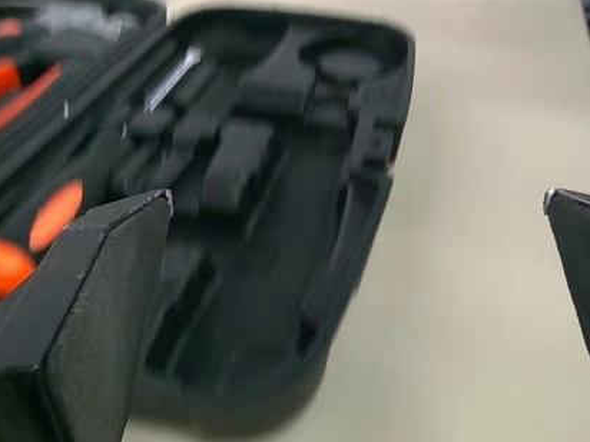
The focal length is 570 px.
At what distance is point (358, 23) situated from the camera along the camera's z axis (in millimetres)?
312

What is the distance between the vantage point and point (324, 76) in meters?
0.287

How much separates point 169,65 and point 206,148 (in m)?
0.084

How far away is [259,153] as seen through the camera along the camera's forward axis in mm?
230

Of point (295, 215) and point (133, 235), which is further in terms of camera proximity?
point (295, 215)

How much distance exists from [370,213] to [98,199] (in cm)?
10.2

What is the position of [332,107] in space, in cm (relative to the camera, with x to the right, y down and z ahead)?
(1.8, -5.4, 26.7)

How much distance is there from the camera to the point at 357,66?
0.975 ft

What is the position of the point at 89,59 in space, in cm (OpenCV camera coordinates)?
(-10.5, -8.3, 29.0)

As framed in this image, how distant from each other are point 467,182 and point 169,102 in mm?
142

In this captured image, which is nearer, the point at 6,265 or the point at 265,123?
the point at 6,265

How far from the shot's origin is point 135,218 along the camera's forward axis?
0.088 meters

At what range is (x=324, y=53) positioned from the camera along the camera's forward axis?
12.13 inches

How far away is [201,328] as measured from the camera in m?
0.180

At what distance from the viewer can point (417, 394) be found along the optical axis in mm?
173

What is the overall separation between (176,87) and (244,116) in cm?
4.0

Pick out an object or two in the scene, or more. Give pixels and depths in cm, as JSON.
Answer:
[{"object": "case", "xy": [215, 149], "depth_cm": 24.0}]

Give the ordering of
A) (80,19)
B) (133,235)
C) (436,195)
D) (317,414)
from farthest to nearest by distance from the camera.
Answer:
(80,19) > (436,195) > (317,414) > (133,235)
